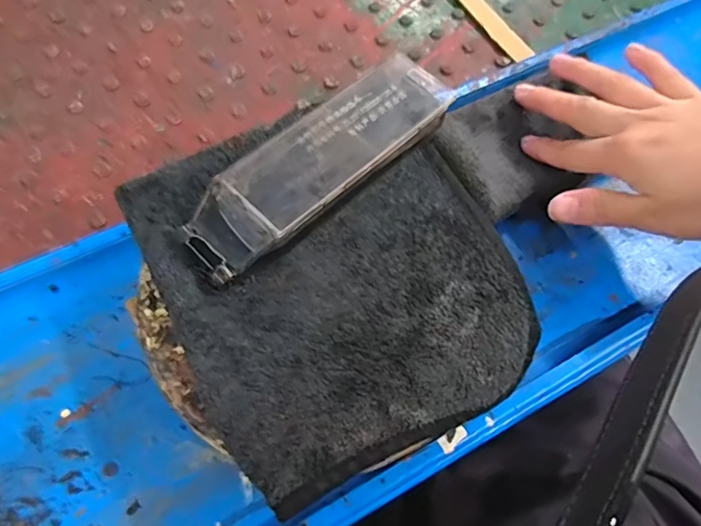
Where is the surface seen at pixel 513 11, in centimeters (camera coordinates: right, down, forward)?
(14.0, -21.6, 45.9)

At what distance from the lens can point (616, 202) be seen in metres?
0.28

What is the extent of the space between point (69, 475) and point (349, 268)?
173mm

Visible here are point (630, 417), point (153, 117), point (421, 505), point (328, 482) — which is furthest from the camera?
point (421, 505)

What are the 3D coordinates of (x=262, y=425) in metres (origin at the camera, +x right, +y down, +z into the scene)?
(-0.035, 0.065, 0.214)

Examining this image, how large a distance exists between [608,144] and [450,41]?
19.8 cm

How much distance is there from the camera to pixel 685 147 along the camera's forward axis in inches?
10.25

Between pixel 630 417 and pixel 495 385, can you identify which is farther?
pixel 495 385

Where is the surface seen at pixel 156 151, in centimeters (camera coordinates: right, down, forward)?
(-13.5, -7.8, 37.2)

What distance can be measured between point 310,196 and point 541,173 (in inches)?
6.56

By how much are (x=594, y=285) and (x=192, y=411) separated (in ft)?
0.79

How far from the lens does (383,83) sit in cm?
27.7

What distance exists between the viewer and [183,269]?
0.24 m

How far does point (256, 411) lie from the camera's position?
0.711ft

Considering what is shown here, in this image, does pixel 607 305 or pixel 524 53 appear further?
pixel 524 53

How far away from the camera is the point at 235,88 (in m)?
0.40

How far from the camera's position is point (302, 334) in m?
0.23

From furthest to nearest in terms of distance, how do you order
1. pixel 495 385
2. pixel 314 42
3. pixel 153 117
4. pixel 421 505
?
pixel 421 505 → pixel 314 42 → pixel 153 117 → pixel 495 385

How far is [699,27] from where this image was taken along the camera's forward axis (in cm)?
43.6

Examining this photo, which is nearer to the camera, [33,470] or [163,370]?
[163,370]

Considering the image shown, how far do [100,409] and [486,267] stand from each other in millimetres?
209

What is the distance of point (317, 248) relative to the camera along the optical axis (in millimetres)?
251

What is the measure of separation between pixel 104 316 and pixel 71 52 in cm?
23.3
